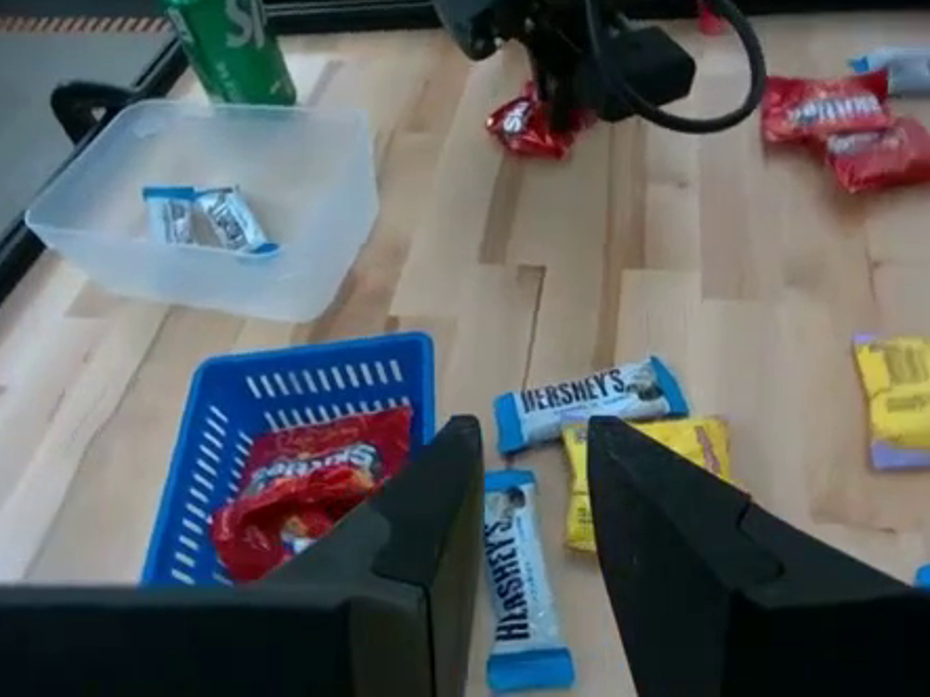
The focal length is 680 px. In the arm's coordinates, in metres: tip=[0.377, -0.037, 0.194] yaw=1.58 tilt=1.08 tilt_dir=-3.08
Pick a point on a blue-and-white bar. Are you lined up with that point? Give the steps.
Blue-and-white bar: at (519, 597)
Spot straight below the gripper: below the image
Gap right in the image ≈ -0.013 m
Gap up in the image ≈ 0.041 m
Image right, in the arm's axes = (cos(yaw), sin(yaw)) = (cos(1.58), sin(1.58)) = (-0.009, 1.000)
Image up, in the arm's axes = (-sin(yaw), cos(yaw)) = (-1.000, -0.009)
Move = gap right * image right + gap up * image up = -0.013 * (-0.009, 1.000) + 0.041 * (-1.000, -0.009) = (-0.041, -0.013) m
New position = tip + move = (0.377, -0.037) + (-0.041, -0.013) = (0.336, -0.050) m
Length of the move = sqrt((-0.041)^2 + (-0.013)^2) = 0.043 m
Lined up (within 0.02 m)? 0.043 >= 0.02, so no
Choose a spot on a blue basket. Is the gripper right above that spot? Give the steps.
Blue basket: at (269, 414)
Spot straight below the gripper: below the image
Gap right in the image ≈ -0.133 m
Gap up in the image ≈ 0.133 m
Image right, in the arm's axes = (cos(yaw), sin(yaw)) = (cos(1.58), sin(1.58)) = (-0.009, 1.000)
Image up, in the arm's axes = (-sin(yaw), cos(yaw)) = (-1.000, -0.009)
Move = gap right * image right + gap up * image up = -0.133 * (-0.009, 1.000) + 0.133 * (-1.000, -0.009) = (-0.132, -0.134) m
New position = tip + move = (0.377, -0.037) + (-0.132, -0.134) = (0.245, -0.171) m
Length of the move = sqrt((-0.132)^2 + (-0.134)^2) = 0.188 m
Lined up (within 0.02 m)? 0.188 >= 0.02, so no
